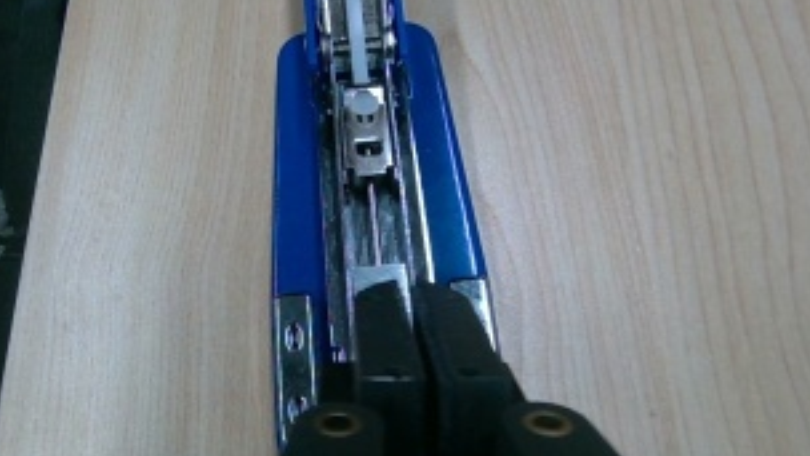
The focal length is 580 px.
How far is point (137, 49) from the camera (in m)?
0.190
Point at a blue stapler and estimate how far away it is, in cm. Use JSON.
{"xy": [374, 214], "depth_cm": 13.7}
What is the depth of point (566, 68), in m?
0.179
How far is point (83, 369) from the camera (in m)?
0.158
